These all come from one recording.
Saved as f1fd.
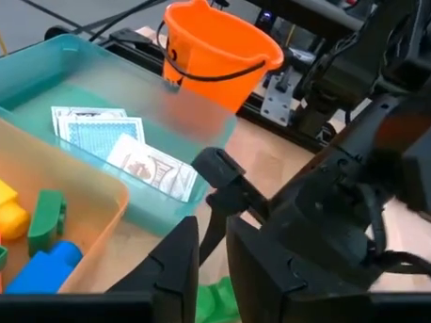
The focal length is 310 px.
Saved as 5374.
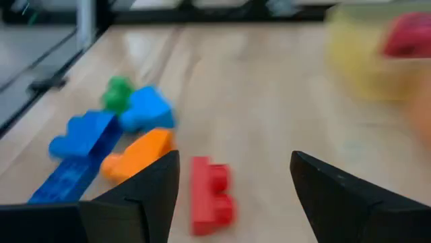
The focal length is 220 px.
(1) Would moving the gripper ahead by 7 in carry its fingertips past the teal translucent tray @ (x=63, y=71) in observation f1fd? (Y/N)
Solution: N.
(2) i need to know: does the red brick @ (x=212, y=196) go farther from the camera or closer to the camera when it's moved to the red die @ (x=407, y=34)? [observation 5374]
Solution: Farther.
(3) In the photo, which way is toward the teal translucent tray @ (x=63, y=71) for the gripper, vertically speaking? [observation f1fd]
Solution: Up.
